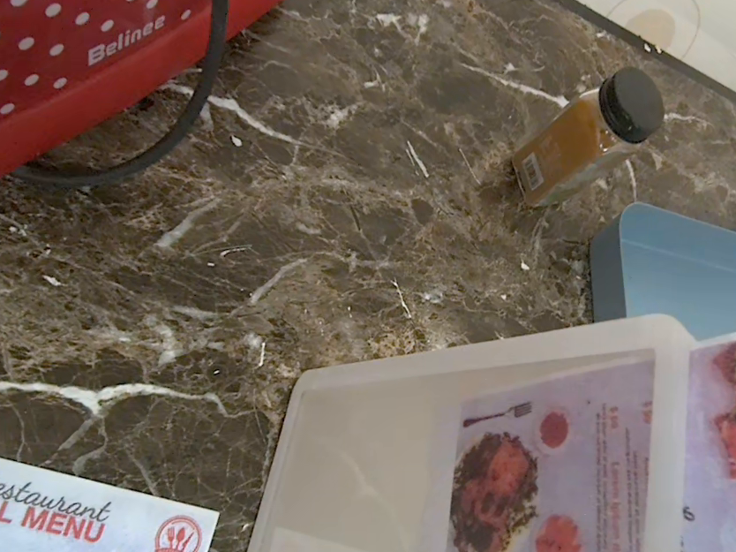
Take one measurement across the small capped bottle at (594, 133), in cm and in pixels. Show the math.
Real size ~ 11.1 cm
Opposite edges: (518, 184), (659, 90)
Apparent size = sqrt((659 - 518)**2 + (184 - 90)**2) = 169 px
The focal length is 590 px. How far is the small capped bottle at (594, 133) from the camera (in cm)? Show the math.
Distance from the camera = focal length * real size / apparent size = 590 * 11.1 / 169 = 38.8 cm
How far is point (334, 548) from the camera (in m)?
0.248
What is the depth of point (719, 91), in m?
0.624
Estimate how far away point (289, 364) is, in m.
0.330
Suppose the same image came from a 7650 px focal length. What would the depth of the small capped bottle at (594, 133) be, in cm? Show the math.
Distance from the camera = focal length * real size / apparent size = 7650 * 11.1 / 169 = 502.5 cm
